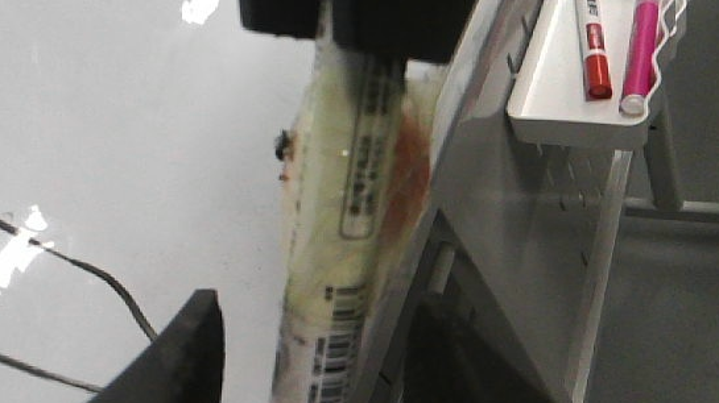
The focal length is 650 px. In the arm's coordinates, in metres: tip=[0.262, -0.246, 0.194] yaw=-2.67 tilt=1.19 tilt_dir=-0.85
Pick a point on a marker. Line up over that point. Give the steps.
Marker: at (348, 257)
Spot straight below the gripper: (313, 337)
Gap right in the image ≈ 0.013 m
Gap up in the image ≈ 0.007 m
Image right, in the arm's axes = (cos(yaw), sin(yaw)) = (cos(-2.67), sin(-2.67)) = (-0.891, -0.454)
Image up, in the arm's axes = (-sin(yaw), cos(yaw)) = (0.454, -0.891)
Move = gap right × image right + gap up × image up = 0.013 × (-0.891, -0.454) + 0.007 × (0.454, -0.891) = (-0.008, -0.012) m
New position = tip + move = (0.262, -0.246) + (-0.008, -0.012) = (0.254, -0.258) m
Length of the move = √((-0.008)² + (-0.012)²) = 0.014 m
Lined up already (within 0.02 m)? 0.014 < 0.02, so yes
